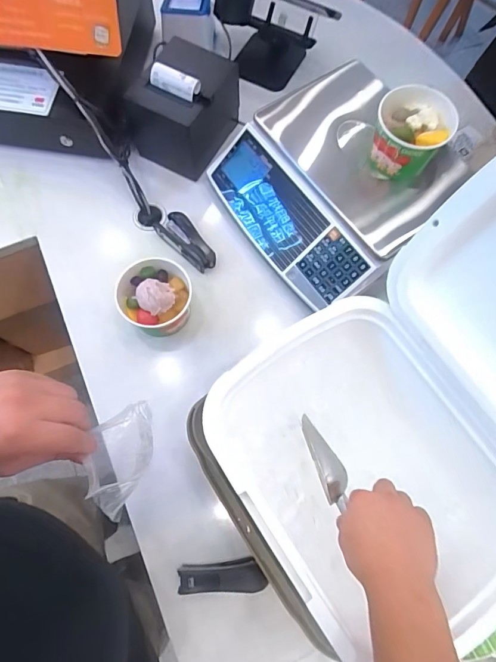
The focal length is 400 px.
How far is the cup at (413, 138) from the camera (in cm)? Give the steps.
Edges: (409, 84), (409, 180)
Actual size: about 13.5 cm
Size in the image = 180 - 84 = 96 px
Depth = focal length * actual size / size in the image = 400 * 13.5 / 96 = 56.2 cm
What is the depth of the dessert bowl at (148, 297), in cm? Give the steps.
Edges: (155, 257), (155, 336)
Actual size: about 12.0 cm
Size in the image = 336 - 257 = 79 px
Depth = focal length * actual size / size in the image = 400 * 12.0 / 79 = 60.8 cm
